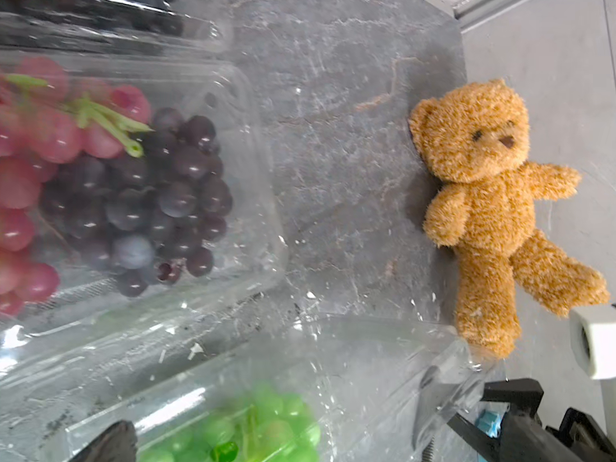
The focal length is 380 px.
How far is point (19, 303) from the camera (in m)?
0.176
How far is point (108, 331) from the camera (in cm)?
22.4
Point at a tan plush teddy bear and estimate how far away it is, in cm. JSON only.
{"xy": [471, 128], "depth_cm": 42.7}
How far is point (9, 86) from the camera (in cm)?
14.2
